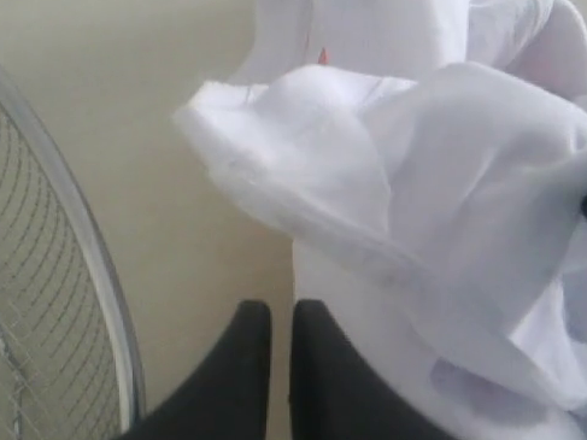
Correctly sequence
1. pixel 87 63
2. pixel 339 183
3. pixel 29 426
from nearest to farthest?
pixel 339 183 → pixel 29 426 → pixel 87 63

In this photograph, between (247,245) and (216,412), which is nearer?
(216,412)

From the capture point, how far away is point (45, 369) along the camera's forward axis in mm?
212

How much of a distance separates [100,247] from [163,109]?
4.10 inches

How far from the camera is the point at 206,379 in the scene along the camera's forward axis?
0.270 feet

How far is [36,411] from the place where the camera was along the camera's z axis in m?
0.21

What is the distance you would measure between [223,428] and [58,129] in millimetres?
210

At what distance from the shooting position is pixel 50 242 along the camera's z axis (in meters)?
0.23

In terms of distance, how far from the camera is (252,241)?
23.6 cm

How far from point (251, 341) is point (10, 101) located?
0.423ft

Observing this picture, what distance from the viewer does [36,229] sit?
0.23 meters

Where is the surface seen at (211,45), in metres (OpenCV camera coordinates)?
(-0.037, -0.080, 0.271)

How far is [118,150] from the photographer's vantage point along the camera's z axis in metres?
0.25

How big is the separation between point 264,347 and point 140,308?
0.14m

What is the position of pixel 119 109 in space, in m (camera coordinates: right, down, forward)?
(-0.074, -0.048, 0.254)

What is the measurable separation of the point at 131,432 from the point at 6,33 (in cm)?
24.9

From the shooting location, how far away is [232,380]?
0.268 ft

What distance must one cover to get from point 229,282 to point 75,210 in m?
0.07

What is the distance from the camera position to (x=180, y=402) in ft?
0.25

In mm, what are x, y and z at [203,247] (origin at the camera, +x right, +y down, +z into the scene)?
(-36, 11, 234)

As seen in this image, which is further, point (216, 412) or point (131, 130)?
point (131, 130)

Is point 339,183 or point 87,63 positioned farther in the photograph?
point 87,63

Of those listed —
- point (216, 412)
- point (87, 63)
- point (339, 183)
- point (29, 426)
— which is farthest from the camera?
point (87, 63)
